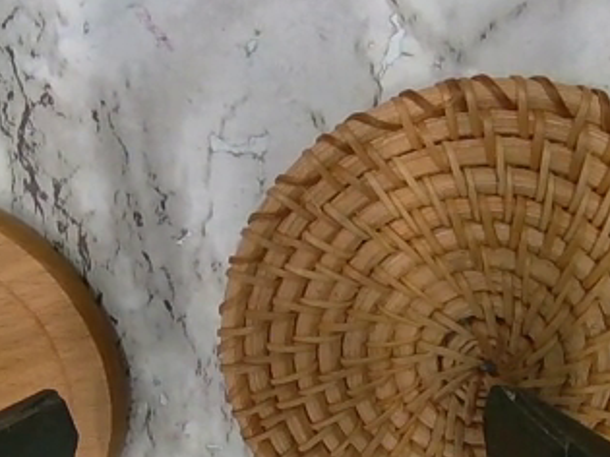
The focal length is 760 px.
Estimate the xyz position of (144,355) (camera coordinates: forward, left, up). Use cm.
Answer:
(16.6, 3.6, -2.8)

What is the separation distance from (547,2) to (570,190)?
0.03 meters

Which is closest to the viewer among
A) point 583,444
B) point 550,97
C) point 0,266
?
point 583,444

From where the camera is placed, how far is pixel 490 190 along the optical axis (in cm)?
14.0

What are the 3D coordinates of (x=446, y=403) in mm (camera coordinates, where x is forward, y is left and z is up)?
(152, -29, -36)

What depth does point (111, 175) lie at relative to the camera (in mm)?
158

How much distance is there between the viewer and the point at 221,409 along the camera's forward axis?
0.17 meters

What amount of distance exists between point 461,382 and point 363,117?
0.06 m

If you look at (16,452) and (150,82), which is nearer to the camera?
(16,452)

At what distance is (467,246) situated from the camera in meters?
0.14

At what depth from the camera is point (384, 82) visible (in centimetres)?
14.5

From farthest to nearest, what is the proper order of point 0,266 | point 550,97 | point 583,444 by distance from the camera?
point 0,266 → point 550,97 → point 583,444

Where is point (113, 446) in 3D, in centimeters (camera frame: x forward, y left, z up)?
(16.7, 4.3, -4.9)

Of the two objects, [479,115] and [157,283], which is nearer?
[479,115]

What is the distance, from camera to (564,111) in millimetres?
135

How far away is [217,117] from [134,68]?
0.061 ft

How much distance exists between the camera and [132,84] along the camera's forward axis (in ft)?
0.50

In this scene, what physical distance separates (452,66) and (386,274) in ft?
0.13

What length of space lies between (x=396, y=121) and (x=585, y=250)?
0.139 ft

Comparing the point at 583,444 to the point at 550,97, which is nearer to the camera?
the point at 583,444

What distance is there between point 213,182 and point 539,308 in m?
0.07

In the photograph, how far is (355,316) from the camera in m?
0.15

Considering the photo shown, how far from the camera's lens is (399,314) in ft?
0.49
